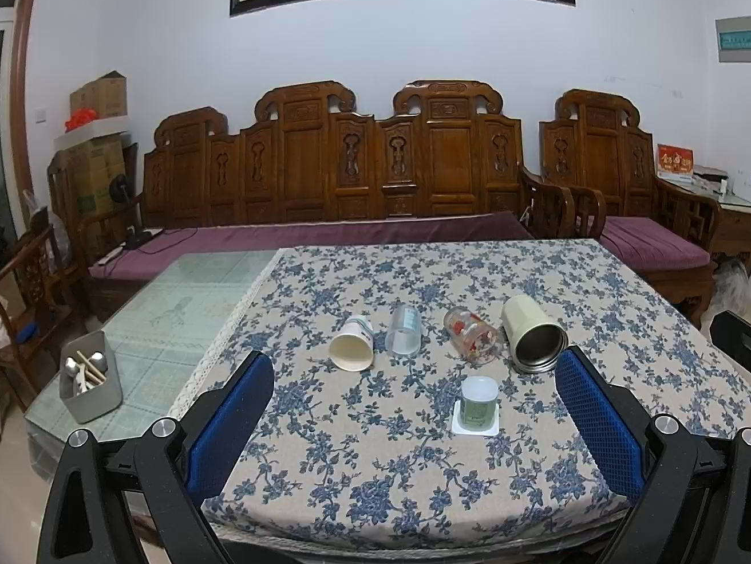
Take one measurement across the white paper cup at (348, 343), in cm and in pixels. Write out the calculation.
Real span ~ 6.9 cm
Edge pixels: (329, 344), (373, 342)
Span in pixels = sqrt((373 - 329)**2 + (344 - 342)**2) = 44 px
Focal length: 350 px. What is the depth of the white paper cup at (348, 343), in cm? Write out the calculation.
Depth = focal length * real span / span in pixels = 350 * 6.9 / 44 = 54.9 cm
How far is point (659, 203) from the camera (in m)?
1.557
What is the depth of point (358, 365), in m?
0.536
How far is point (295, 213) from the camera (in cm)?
166.2
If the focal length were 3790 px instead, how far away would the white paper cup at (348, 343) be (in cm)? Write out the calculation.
Depth = focal length * real span / span in pixels = 3790 * 6.9 / 44 = 594.3 cm
